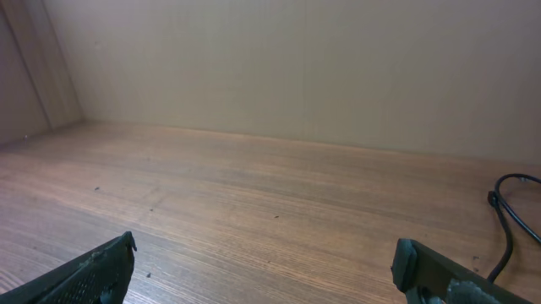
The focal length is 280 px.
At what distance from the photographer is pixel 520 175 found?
1.455 ft

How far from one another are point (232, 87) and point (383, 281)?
0.534 m

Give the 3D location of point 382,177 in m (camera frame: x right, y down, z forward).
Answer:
(0.204, 0.047, 0.486)

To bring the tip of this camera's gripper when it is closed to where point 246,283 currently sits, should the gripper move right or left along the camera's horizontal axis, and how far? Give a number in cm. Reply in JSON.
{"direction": "left", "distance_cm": 2.4}

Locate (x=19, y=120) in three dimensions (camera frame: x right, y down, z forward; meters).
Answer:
(-0.742, -0.093, 0.812)

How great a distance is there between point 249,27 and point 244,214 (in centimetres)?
41.3

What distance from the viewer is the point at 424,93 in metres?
0.515

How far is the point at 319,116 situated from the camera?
2.040 feet

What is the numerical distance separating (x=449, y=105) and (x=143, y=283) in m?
0.571

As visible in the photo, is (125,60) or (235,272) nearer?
(235,272)

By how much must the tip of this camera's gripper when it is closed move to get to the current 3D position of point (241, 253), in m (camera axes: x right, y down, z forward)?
(-0.033, 0.094, 0.250)

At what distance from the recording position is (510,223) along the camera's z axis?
36.1cm

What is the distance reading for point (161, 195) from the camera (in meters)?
0.477

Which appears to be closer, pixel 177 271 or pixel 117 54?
pixel 177 271

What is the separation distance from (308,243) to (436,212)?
0.646 ft

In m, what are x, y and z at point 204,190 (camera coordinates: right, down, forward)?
(-0.113, 0.069, 0.486)

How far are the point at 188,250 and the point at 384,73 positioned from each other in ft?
1.533

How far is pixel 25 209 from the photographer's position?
0.463 metres

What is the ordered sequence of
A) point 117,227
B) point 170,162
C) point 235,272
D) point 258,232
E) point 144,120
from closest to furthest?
point 235,272, point 258,232, point 117,227, point 170,162, point 144,120

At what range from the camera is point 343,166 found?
0.531m

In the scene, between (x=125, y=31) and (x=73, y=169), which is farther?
(x=125, y=31)

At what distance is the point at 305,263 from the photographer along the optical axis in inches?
12.78

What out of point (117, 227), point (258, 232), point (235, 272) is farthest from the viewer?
point (117, 227)

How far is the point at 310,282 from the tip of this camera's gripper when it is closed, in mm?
237

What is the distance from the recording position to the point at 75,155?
665 millimetres

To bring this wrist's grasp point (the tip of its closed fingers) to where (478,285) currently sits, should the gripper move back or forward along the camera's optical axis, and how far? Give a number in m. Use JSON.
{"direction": "back", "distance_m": 0.032}

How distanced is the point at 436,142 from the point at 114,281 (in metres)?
0.600
